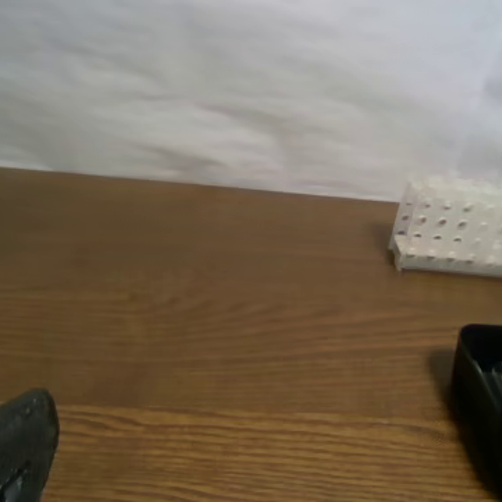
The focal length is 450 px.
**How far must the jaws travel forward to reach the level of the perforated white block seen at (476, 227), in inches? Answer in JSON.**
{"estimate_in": 14.3}

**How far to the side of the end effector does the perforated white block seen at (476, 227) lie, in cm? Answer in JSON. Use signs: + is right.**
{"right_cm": 19.9}

